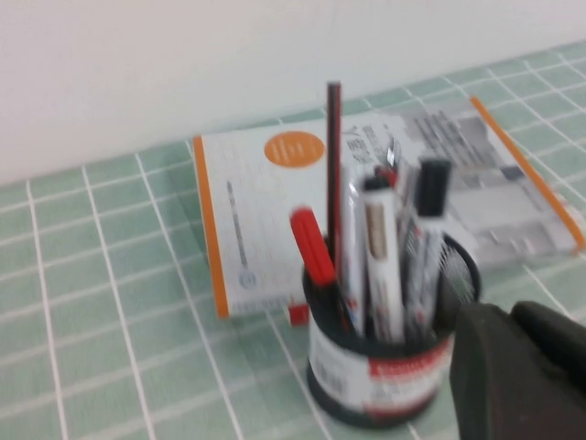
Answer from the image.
Q: Range to pixel <357, 290>? I need it in millimetres.
A: Along the camera's viewing axis, pixel <357, 290> is 281 mm out.
Q: How much extra distance from the camera does pixel <552, 214> have compared with pixel <359, 295>? I need it in millimetres.
A: The camera's distance to pixel <552, 214> is greater than its distance to pixel <359, 295> by 133 mm.
Q: the depth at pixel <264, 233>? I need it in millimetres.
A: From the look of it, pixel <264, 233> is 408 mm from the camera.
